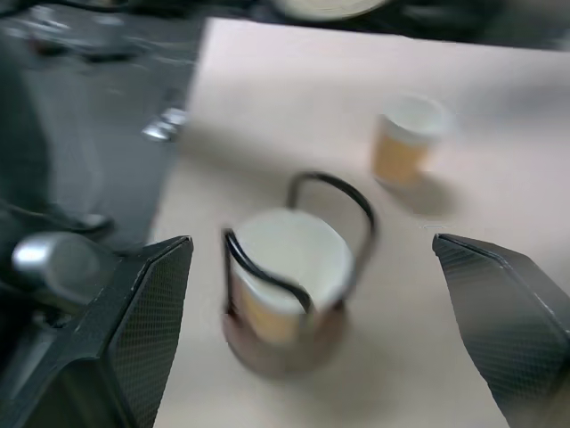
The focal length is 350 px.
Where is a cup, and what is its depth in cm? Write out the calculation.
Location: (403, 152)
Opposite edges: (384, 183), (426, 98)
Apparent size = √((426 − 384)² + (183 − 98)²) = 95 px
Physical size ≈ 10.3 cm
Depth = focal length × physical size ÷ apparent size = 350 × 10.3 ÷ 95 = 37.9 cm
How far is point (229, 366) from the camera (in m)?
0.265
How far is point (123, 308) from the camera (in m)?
0.064
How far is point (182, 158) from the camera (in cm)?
40.8
